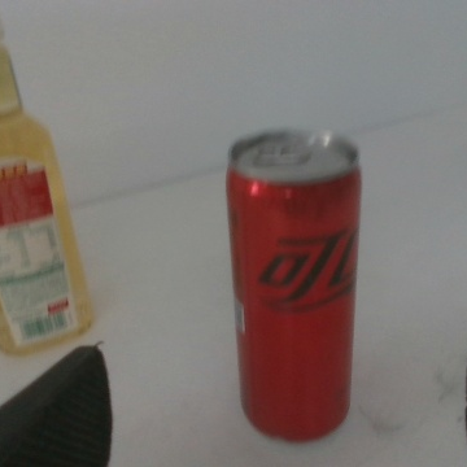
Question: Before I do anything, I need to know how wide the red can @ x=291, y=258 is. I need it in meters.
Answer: 0.053 meters

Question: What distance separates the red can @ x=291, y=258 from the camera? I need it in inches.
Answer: 9.1 inches

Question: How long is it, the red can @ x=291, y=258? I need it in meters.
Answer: 0.148 meters

